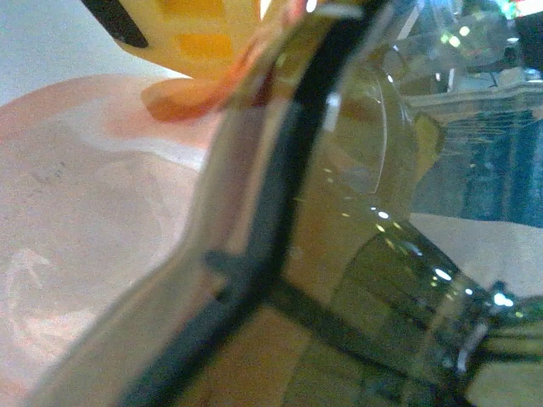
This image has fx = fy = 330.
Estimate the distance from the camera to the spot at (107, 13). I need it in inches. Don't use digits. two inches
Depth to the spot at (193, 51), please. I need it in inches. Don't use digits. three inches
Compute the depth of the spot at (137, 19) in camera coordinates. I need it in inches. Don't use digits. two inches
